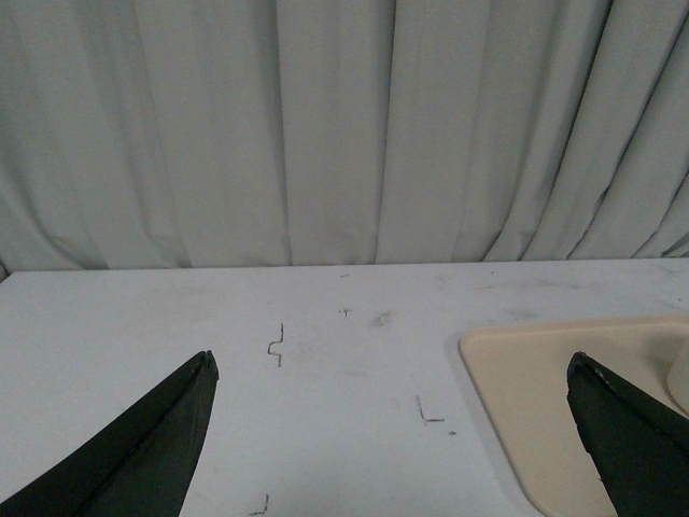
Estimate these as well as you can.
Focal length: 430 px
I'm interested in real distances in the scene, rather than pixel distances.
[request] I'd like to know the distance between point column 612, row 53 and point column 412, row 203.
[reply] 26.8 centimetres
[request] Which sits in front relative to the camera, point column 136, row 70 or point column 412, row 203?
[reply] Point column 136, row 70
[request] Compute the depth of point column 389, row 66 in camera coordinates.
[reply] 46.0 centimetres
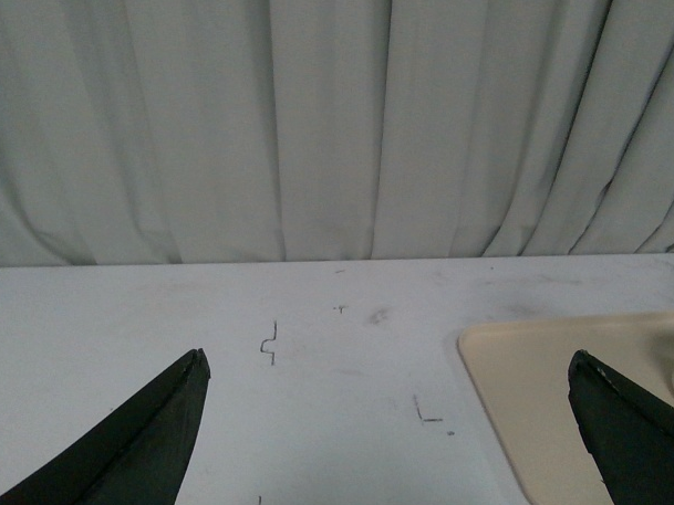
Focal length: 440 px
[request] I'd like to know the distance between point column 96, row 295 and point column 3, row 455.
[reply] 22.9 centimetres
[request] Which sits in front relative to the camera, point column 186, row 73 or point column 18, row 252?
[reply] Point column 186, row 73
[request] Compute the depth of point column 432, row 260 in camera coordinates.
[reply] 63.0 centimetres
